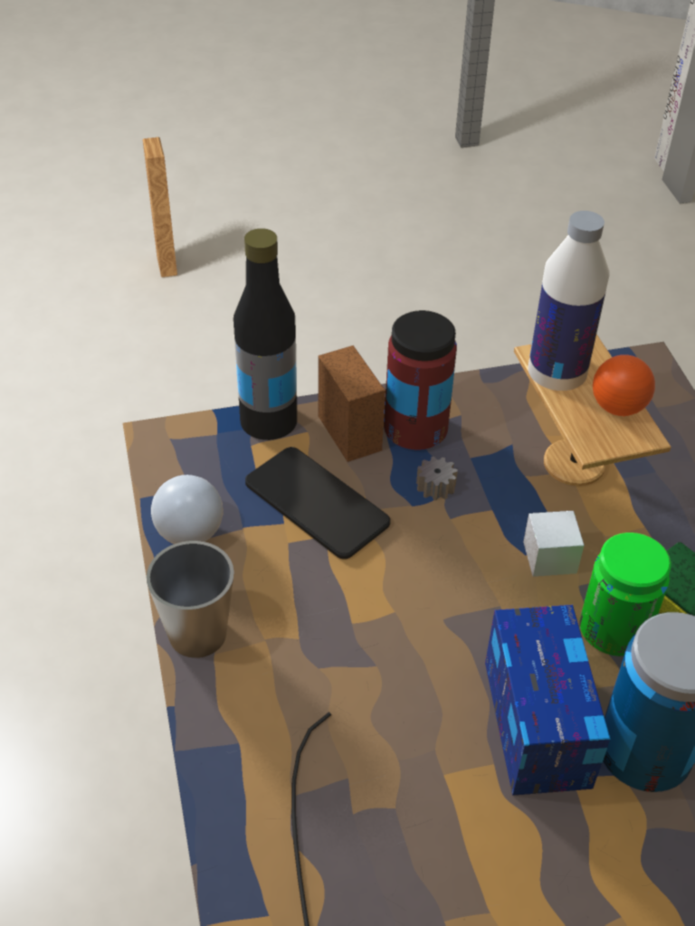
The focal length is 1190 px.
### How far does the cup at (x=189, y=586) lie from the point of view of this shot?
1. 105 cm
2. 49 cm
1. 105 cm

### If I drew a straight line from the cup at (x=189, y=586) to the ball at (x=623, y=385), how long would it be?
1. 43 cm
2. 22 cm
1. 43 cm

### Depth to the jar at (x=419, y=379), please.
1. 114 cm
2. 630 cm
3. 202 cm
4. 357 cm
1. 114 cm

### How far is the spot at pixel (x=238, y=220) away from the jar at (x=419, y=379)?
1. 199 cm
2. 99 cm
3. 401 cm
1. 199 cm

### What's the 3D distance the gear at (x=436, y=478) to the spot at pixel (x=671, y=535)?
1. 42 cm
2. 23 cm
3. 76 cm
2. 23 cm

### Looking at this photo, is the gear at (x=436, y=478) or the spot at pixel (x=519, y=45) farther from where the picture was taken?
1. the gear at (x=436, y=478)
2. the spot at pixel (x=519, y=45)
2. the spot at pixel (x=519, y=45)

